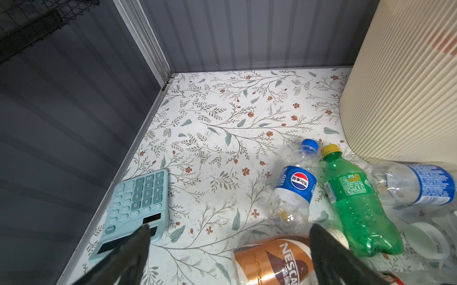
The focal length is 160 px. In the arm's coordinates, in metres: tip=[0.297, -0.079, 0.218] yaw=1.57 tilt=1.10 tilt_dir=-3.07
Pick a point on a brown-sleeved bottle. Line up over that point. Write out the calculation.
Brown-sleeved bottle: at (272, 261)
Where the gripper would land: (243, 253)
Offset right in the image ~ 0.036 m
Offset up in the image ~ -0.010 m
Image right, in the arm's axes = (cos(yaw), sin(yaw)) = (cos(1.57), sin(1.57)) = (0.001, 1.000)
Image up, in the arm's axes = (-sin(yaw), cos(yaw)) = (-1.000, 0.001)
Move = offset right * image right + offset up * image up = 0.036 * (0.001, 1.000) + (-0.010) * (-1.000, 0.001) = (0.010, 0.036) m
New position = tip + move = (0.297, -0.079) + (0.010, 0.036) = (0.307, -0.043) m
Distance to move = sqrt(0.010**2 + 0.036**2) = 0.037 m
Lined up before moving (within 0.02 m)? 0.037 >= 0.02, so no
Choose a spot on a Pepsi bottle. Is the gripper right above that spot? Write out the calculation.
Pepsi bottle: at (294, 187)
Where the gripper would land: (243, 253)
Offset right in the image ~ 0.084 m
Offset up in the image ~ 0.077 m
Image right, in the arm's axes = (cos(yaw), sin(yaw)) = (cos(1.57), sin(1.57)) = (0.001, 1.000)
Image up, in the arm's axes = (-sin(yaw), cos(yaw)) = (-1.000, 0.001)
Move = offset right * image right + offset up * image up = 0.084 * (0.001, 1.000) + 0.077 * (-1.000, 0.001) = (-0.077, 0.084) m
New position = tip + move = (0.297, -0.079) + (-0.077, 0.084) = (0.220, 0.005) m
Distance to move = sqrt((-0.077)**2 + 0.084**2) = 0.114 m
Lined up (within 0.02 m)? 0.114 >= 0.02, so no
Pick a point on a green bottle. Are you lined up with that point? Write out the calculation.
Green bottle: at (355, 205)
Where the gripper would land: (243, 253)
Offset right in the image ~ 0.162 m
Offset up in the image ~ 0.049 m
Image right, in the arm's axes = (cos(yaw), sin(yaw)) = (cos(1.57), sin(1.57)) = (0.001, 1.000)
Image up, in the arm's axes = (-sin(yaw), cos(yaw)) = (-1.000, 0.001)
Move = offset right * image right + offset up * image up = 0.162 * (0.001, 1.000) + 0.049 * (-1.000, 0.001) = (-0.049, 0.162) m
New position = tip + move = (0.297, -0.079) + (-0.049, 0.162) = (0.248, 0.083) m
Distance to move = sqrt((-0.049)**2 + 0.162**2) = 0.169 m
Lined up (within 0.02 m)? 0.169 >= 0.02, so no
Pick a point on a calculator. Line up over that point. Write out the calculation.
Calculator: at (138, 202)
Where the gripper would land: (243, 253)
Offset right in the image ~ -0.200 m
Offset up in the image ~ 0.083 m
Image right, in the arm's axes = (cos(yaw), sin(yaw)) = (cos(1.57), sin(1.57)) = (0.001, 1.000)
Image up, in the arm's axes = (-sin(yaw), cos(yaw)) = (-1.000, 0.001)
Move = offset right * image right + offset up * image up = -0.200 * (0.001, 1.000) + 0.083 * (-1.000, 0.001) = (-0.083, -0.200) m
New position = tip + move = (0.297, -0.079) + (-0.083, -0.200) = (0.214, -0.279) m
Distance to move = sqrt((-0.083)**2 + (-0.200)**2) = 0.217 m
Lined up before moving (within 0.02 m)? 0.217 >= 0.02, so no
